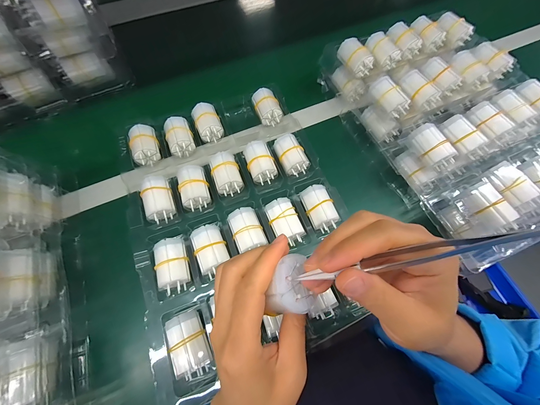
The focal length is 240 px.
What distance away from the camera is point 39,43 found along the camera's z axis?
1.140 ft

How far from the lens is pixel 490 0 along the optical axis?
79.4 centimetres

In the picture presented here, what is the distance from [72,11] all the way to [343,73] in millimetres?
417

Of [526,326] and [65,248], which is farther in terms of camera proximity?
[65,248]

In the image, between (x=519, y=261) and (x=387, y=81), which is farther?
(x=519, y=261)

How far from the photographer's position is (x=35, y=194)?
30.6 cm

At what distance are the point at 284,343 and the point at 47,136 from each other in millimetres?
549

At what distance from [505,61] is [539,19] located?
580 millimetres

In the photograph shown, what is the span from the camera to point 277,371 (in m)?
0.159

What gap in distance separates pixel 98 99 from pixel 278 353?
53.2cm

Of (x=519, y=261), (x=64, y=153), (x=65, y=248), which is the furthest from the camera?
(x=519, y=261)

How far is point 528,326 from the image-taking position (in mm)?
246

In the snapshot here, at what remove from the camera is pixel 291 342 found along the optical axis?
0.556 feet

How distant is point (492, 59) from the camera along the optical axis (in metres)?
0.385

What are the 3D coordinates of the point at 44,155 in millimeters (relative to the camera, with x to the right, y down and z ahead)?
(-426, -89, 447)

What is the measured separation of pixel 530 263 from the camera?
3.904ft

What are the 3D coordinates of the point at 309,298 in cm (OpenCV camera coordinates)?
(2.7, 6.5, 16.1)

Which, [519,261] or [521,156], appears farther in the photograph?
[519,261]

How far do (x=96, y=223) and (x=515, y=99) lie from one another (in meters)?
0.656

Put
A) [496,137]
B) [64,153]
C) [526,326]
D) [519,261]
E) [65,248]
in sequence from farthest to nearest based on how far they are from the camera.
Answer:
1. [519,261]
2. [64,153]
3. [496,137]
4. [65,248]
5. [526,326]

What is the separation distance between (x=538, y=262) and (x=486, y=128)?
1371 mm

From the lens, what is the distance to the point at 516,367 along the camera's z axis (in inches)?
8.02

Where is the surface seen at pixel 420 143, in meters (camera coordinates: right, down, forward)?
(0.208, -0.081, 0.328)
